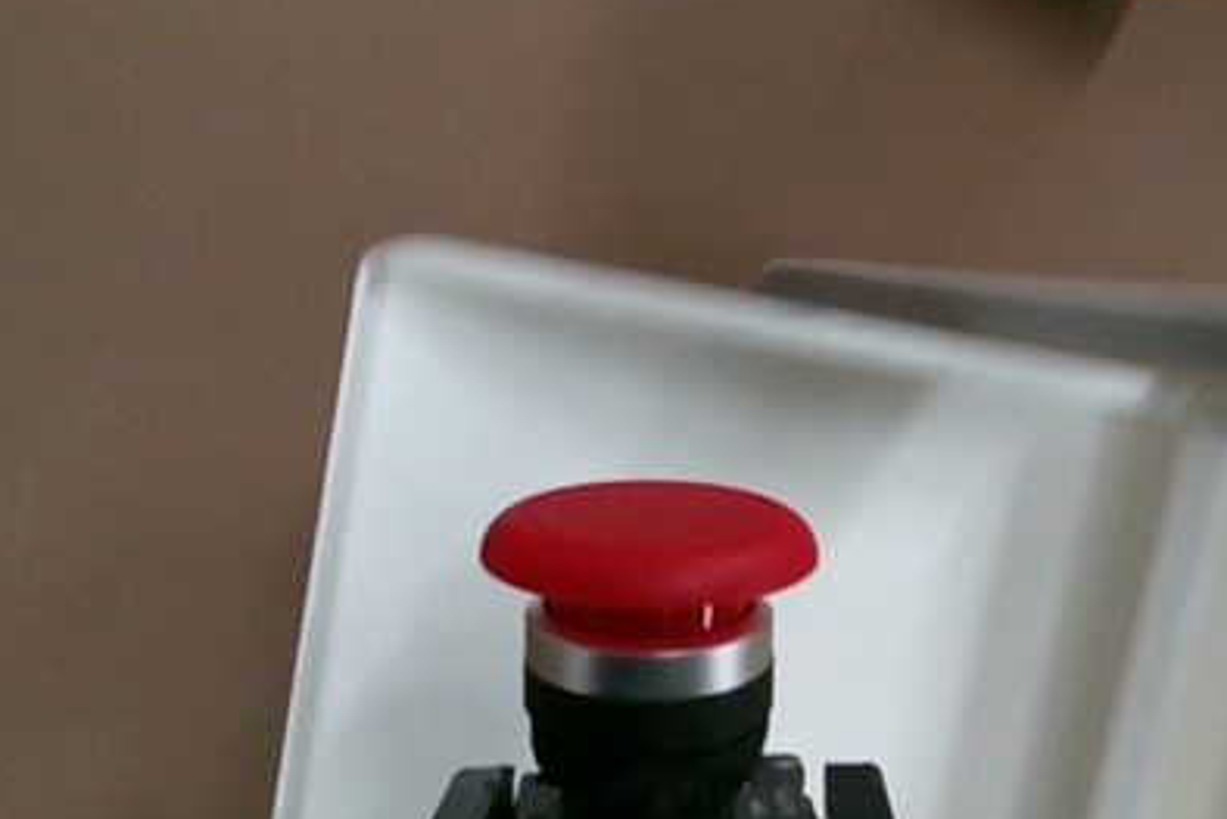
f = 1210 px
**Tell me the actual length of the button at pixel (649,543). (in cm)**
3.7 cm

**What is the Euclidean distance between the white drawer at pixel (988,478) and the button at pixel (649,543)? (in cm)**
13.9 cm

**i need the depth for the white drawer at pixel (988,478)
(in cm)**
25.8 cm

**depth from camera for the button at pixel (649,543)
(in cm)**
13.3 cm

